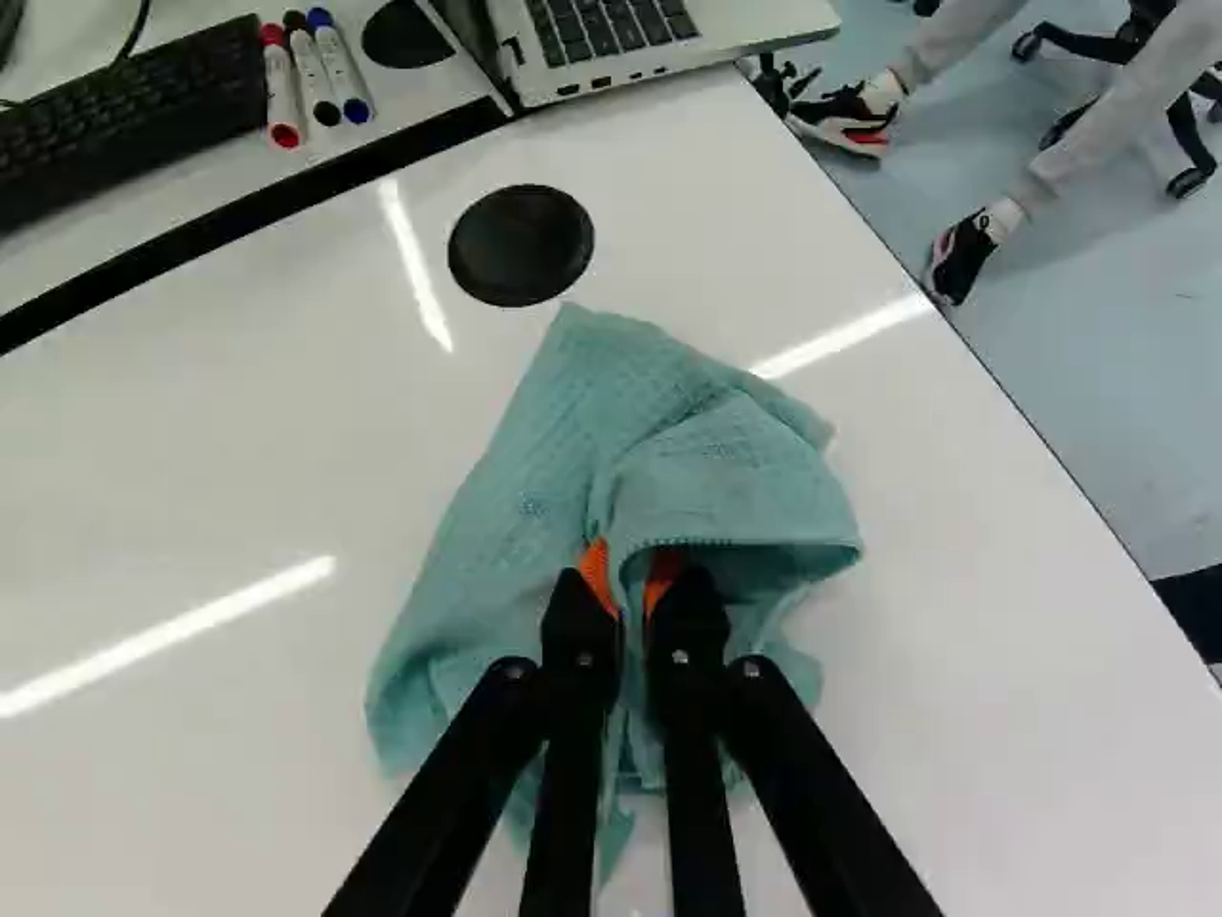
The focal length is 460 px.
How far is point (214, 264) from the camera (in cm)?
28.5
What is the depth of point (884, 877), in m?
0.079
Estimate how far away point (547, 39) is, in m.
0.301
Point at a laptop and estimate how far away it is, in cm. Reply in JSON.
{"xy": [613, 35], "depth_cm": 30.1}
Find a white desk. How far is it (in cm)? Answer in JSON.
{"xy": [182, 516], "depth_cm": 23.7}
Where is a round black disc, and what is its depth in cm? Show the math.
Position in the image: (518, 245)
Endpoints: (447, 245), (592, 245)
Apparent size = 592 - 447 = 145 px
True size ≈ 9.0 cm
Distance from the camera = focal length * true size / apparent size = 460 * 9.0 / 145 = 28.6 cm
